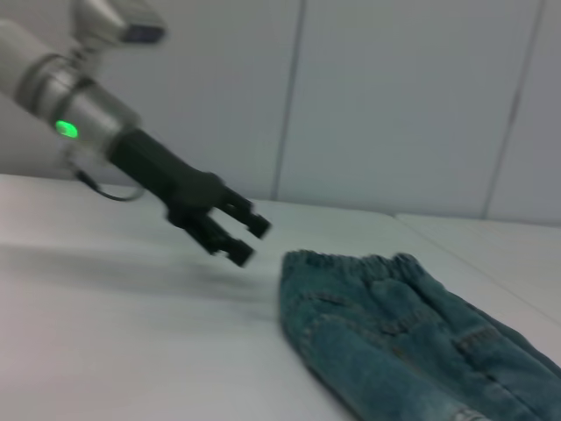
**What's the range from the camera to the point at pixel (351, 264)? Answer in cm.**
Around 46.6 centimetres.

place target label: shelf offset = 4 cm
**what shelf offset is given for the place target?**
The shelf offset is 4 cm.

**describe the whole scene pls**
A grey and black robot arm with a green light comes in from the upper left over a white surface. A bunched-up, dark teal denim-like garment or cloth lies at the lower right. Behind the table are plain pale grey panels with vertical seams, and the image is a bit blurry.

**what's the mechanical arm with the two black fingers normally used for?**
Gripping and moving objects

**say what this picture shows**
A robot arm with a black two-finger gripper reaches over a white table toward a crumpled piece of blue-green denim-like fabric.

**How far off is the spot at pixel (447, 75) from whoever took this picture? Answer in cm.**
Close to 82.3 centimetres.

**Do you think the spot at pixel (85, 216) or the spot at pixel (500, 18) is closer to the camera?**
The spot at pixel (85, 216), I think.

